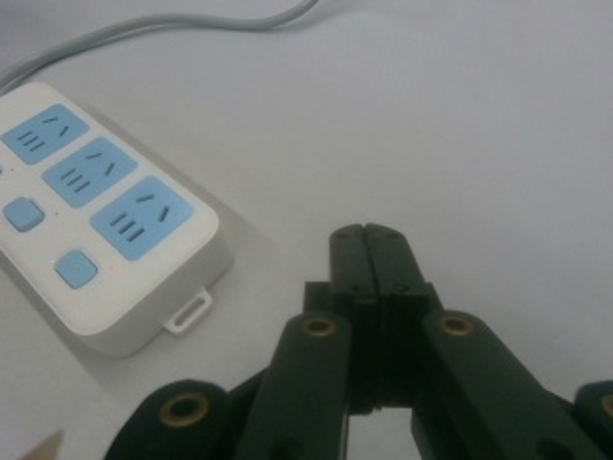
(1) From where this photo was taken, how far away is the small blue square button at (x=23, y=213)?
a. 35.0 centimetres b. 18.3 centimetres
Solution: b
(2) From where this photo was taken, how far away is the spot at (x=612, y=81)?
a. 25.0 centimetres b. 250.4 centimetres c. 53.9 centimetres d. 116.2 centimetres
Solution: a
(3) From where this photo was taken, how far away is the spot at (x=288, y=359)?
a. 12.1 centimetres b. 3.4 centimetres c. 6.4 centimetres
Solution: c
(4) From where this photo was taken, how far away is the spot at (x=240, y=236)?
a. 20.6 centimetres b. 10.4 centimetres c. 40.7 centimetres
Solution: a
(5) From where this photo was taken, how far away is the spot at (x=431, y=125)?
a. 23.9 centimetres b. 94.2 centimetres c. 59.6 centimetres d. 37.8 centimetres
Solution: a
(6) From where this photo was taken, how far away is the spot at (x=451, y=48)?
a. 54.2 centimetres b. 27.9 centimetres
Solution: b
